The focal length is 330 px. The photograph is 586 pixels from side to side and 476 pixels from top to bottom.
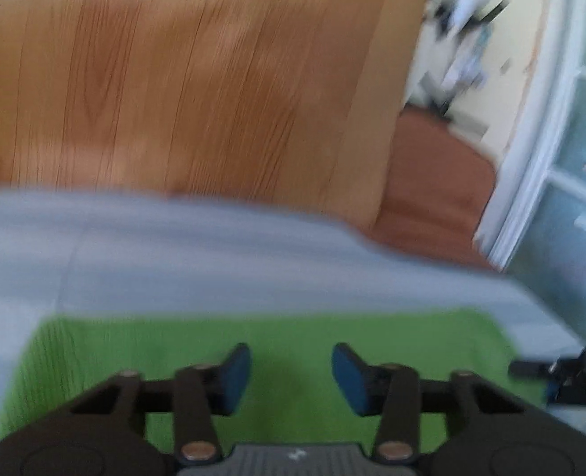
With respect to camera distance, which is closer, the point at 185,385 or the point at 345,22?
the point at 185,385

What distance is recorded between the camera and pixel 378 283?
1.330ft

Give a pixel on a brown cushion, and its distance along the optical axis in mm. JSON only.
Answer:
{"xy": [436, 181], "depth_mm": 619}

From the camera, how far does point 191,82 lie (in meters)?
0.430

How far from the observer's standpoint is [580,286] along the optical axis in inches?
19.37

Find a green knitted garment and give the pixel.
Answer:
(155, 347)

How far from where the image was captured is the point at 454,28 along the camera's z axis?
44.0cm

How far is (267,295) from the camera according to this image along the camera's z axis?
0.315 metres

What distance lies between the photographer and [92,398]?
0.238 ft

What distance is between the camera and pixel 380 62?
1.623ft

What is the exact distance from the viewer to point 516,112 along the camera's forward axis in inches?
24.92

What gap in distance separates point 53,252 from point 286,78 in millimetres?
395

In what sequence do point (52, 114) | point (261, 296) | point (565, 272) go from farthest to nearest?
point (565, 272) > point (52, 114) > point (261, 296)

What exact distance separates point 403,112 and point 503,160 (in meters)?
0.345

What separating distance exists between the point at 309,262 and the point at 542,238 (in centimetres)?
57.6

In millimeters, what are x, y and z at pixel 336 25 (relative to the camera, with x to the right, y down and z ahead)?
(67, -341, 448)

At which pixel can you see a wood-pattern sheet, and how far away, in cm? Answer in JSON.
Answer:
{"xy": [177, 79], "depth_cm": 42.1}

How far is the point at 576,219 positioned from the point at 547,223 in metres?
0.079

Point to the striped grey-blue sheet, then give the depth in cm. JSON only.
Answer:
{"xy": [199, 253], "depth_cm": 35.4}

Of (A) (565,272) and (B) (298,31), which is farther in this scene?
(A) (565,272)

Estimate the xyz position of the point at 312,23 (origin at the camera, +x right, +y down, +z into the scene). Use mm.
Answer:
(29, -333, 438)
